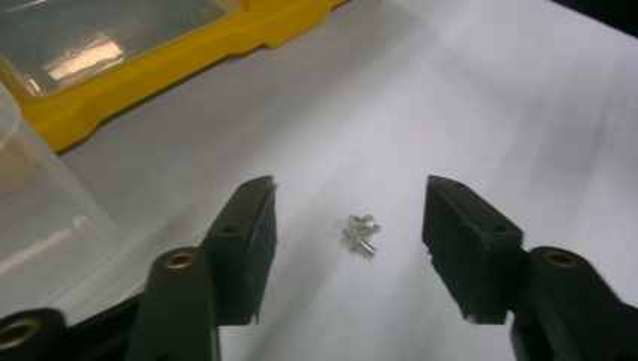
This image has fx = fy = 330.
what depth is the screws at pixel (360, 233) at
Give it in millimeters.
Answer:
144 mm
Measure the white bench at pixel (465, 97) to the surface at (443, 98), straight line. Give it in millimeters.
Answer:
17 mm
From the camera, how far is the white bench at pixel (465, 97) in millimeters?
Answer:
212 mm
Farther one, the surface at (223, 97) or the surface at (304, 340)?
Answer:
the surface at (223, 97)
